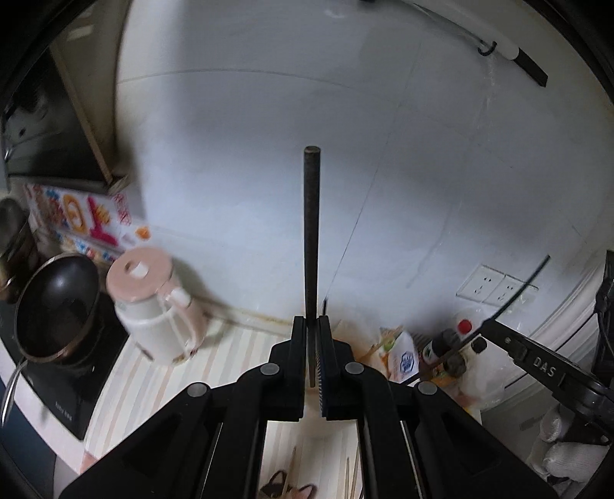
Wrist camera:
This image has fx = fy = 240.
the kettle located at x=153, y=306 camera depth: 319 mm
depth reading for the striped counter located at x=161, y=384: 385 mm
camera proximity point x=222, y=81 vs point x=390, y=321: point x=222, y=81
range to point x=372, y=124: 260 mm
